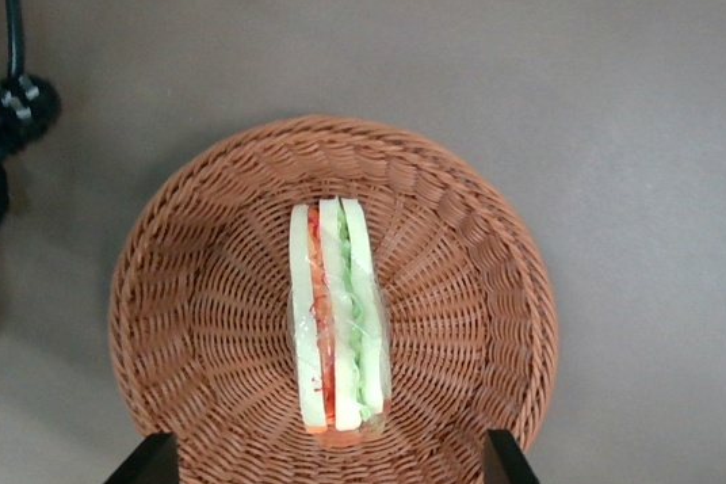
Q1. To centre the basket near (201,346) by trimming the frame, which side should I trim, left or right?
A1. right

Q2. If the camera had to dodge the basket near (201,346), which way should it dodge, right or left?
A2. right

